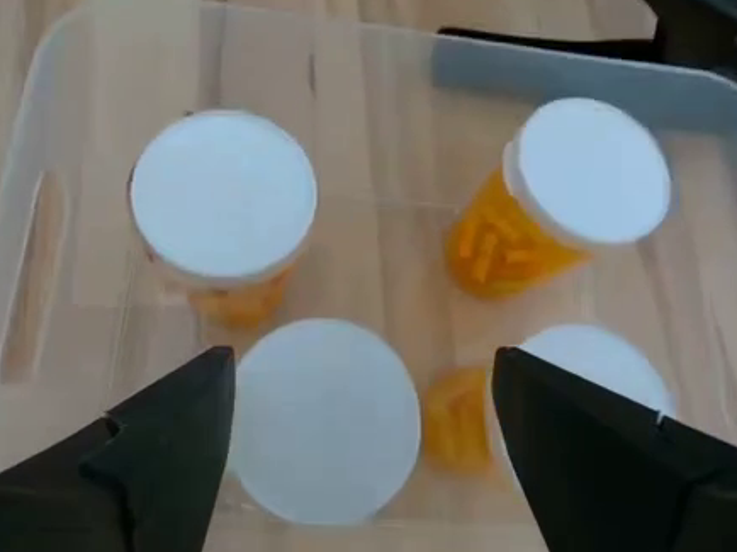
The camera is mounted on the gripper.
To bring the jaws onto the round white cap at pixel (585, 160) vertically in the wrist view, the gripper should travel 3.2 centimetres up.
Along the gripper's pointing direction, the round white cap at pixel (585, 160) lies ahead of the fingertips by 5.9 centimetres.
